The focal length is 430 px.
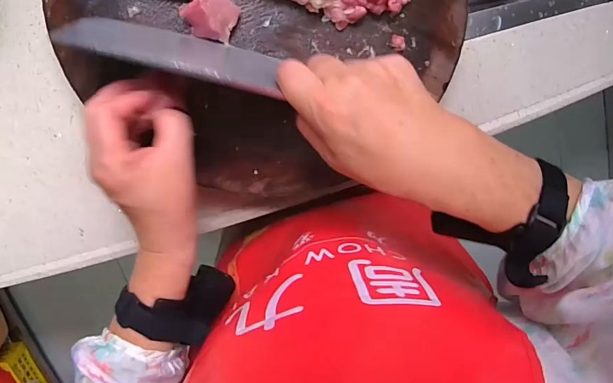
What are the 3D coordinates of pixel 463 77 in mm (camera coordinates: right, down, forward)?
(171, -115, 419)

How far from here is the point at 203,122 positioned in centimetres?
33.8

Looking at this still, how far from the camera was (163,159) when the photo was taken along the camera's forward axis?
0.27 meters

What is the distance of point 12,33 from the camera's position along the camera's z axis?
326mm

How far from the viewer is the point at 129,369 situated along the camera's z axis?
0.892ft

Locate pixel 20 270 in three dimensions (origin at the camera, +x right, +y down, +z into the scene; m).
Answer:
(-0.311, 0.095, 0.391)

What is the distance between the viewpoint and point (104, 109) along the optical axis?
24.9 centimetres

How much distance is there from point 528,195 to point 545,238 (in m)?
0.03

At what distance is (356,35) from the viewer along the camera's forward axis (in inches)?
13.42

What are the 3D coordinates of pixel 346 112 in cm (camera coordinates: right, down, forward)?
(2.2, -4.3, 23.1)

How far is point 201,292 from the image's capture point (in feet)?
1.09

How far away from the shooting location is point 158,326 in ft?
0.96

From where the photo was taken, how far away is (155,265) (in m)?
0.28
